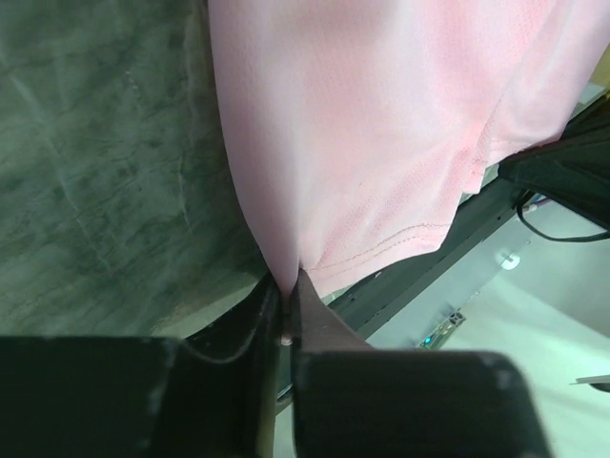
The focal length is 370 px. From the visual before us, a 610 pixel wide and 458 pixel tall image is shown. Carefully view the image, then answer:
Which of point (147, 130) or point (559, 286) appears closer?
point (147, 130)

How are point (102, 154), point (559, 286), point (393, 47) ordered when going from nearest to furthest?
point (102, 154)
point (393, 47)
point (559, 286)

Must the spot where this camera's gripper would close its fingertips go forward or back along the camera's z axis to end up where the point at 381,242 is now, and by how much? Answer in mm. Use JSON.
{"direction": "forward", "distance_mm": 26}

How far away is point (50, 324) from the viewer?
0.313ft

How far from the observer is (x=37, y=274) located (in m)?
0.083

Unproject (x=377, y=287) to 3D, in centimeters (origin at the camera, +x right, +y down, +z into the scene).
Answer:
(5.2, 4.0, 26.3)

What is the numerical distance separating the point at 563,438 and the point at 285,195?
1.530 meters

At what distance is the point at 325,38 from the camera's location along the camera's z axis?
9.0 centimetres

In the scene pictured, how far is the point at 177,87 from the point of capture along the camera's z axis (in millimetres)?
76

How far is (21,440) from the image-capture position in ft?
0.095

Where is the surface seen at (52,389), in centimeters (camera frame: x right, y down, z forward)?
(-2.1, 1.3, 3.1)

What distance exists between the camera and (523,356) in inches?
44.76

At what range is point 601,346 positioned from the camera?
0.955m

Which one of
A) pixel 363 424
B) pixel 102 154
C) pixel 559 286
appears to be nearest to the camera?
pixel 363 424

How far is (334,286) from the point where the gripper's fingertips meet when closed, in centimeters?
3.1

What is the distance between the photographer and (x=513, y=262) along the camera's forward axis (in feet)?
2.422

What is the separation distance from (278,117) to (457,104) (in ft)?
0.294

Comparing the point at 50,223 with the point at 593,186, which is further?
the point at 593,186

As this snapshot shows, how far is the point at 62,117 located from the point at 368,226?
4.67 inches

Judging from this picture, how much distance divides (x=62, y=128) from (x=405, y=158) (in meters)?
0.119

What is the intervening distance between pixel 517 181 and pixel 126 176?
8.99 inches

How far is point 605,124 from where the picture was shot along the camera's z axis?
7.71 inches

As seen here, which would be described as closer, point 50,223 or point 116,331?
point 50,223

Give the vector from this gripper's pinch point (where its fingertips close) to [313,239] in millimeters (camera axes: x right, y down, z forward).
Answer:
(9, -15, -9)

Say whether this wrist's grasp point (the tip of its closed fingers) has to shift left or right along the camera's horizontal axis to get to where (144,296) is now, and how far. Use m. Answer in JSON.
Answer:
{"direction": "left", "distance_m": 0.042}

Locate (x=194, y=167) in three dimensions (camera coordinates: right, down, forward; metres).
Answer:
(-0.027, -0.016, 0.093)

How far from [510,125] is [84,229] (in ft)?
0.645
